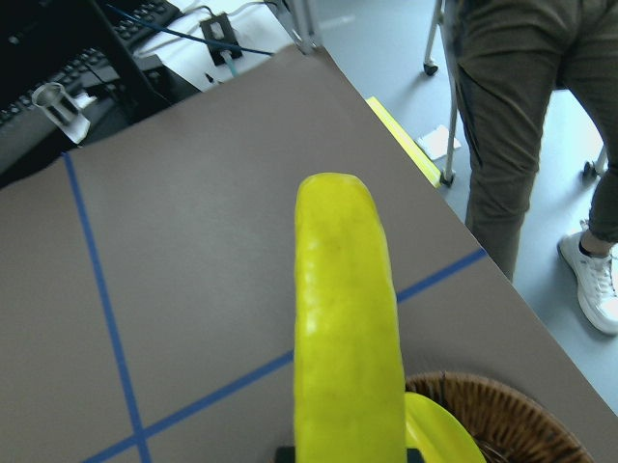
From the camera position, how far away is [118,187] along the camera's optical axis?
1.951 feet

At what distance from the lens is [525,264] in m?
1.34

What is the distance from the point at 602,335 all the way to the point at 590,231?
0.29m

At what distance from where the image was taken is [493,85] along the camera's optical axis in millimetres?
897

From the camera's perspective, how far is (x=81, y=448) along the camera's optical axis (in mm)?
442

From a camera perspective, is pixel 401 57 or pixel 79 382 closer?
pixel 79 382

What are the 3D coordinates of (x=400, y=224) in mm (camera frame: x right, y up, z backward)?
(102, 6, -501)

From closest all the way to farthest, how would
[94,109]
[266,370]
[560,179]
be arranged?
[266,370]
[94,109]
[560,179]

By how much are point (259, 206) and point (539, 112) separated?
69.2cm

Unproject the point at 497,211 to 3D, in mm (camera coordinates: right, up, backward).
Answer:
(439, 42, -1039)

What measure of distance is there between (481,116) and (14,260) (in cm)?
88.5

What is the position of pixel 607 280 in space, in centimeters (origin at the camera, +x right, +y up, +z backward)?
(81.2, -13.7, -120.8)

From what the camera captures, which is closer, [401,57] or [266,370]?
[266,370]

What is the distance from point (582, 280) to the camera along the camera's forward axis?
1.24m

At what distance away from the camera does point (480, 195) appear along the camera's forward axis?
1052mm

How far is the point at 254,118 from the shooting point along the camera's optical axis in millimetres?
612

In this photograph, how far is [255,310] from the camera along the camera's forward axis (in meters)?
0.48

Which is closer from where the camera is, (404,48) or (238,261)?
(238,261)

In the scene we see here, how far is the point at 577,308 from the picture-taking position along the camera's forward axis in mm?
1255

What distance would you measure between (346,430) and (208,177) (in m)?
0.49

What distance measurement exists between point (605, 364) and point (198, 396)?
117.4 cm

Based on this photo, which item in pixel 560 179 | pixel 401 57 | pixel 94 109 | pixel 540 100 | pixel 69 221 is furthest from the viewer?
pixel 401 57

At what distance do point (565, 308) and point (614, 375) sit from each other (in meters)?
0.20
